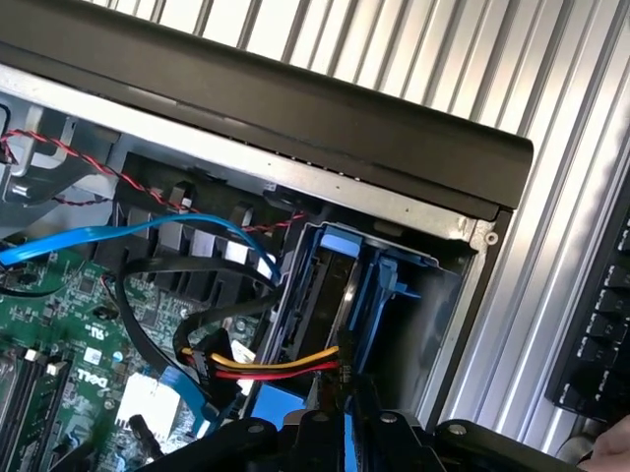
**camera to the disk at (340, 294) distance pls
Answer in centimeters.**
16.9 cm

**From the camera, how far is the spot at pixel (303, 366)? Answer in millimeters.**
150 mm

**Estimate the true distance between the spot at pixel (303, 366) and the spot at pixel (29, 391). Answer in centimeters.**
28.7 cm

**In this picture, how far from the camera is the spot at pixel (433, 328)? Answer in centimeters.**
18.7 cm

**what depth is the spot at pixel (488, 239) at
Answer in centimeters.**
14.6 cm

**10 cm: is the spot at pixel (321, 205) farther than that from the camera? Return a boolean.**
true

